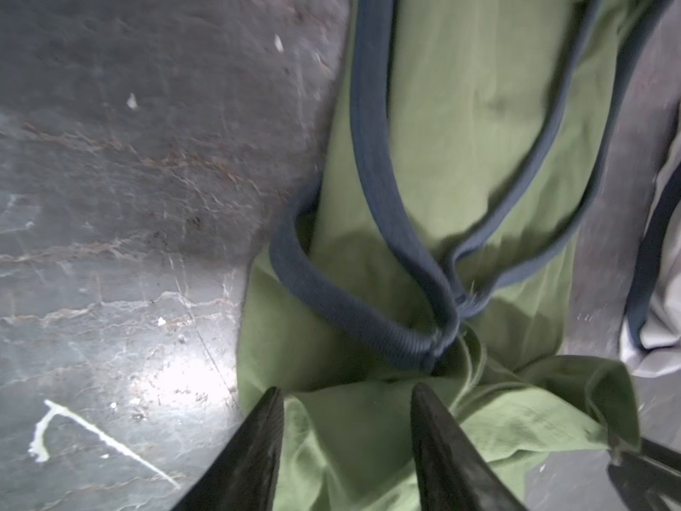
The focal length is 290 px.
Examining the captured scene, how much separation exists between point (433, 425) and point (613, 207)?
0.920 ft

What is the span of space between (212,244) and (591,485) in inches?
19.71

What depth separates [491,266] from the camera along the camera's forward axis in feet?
0.567

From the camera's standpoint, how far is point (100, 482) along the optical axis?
0.419 ft

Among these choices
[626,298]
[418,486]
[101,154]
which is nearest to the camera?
[418,486]

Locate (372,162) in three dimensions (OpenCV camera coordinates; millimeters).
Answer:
(14, -38, 121)

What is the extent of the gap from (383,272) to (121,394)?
0.121 meters

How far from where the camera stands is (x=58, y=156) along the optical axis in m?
0.099

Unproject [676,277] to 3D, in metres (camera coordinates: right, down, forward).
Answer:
(0.303, 0.019, 0.249)

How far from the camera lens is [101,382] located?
119 mm

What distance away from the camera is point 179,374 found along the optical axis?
0.130 meters

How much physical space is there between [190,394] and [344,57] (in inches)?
6.26

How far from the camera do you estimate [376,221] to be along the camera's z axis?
0.419 feet

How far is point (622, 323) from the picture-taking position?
29.2cm

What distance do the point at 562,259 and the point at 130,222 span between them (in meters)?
0.253

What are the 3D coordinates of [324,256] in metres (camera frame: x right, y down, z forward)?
(-0.007, 0.000, 0.130)

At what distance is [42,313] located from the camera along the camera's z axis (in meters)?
0.107

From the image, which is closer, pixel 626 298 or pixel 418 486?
pixel 418 486

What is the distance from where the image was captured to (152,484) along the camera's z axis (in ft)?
0.447

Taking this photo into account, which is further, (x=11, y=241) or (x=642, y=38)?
(x=642, y=38)

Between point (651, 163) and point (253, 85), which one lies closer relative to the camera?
point (253, 85)

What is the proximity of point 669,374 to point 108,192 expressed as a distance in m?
0.617

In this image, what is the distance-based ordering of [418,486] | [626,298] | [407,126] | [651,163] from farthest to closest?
[626,298], [651,163], [407,126], [418,486]
